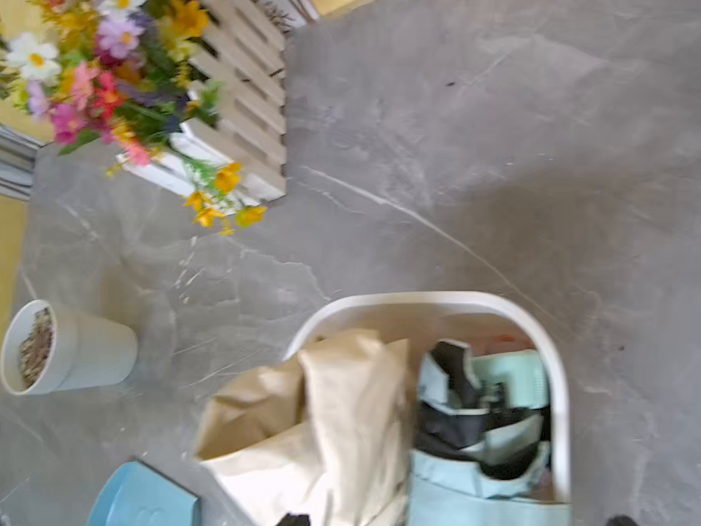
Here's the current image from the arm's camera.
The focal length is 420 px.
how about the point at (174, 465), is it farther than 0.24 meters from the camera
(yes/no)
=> yes
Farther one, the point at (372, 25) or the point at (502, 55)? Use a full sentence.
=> Comparing how far the point at (372, 25) and the point at (502, 55) are from the camera, the farther is the point at (372, 25).
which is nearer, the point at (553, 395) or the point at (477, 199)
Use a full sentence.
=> When the point at (553, 395) and the point at (477, 199) are compared by distance to the camera, the closer is the point at (553, 395).
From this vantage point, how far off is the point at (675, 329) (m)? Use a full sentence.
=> The point at (675, 329) appears at a camera distance of 0.251 meters.
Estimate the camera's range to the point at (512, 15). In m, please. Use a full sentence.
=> The camera sees the point at (512, 15) at a depth of 0.396 meters.
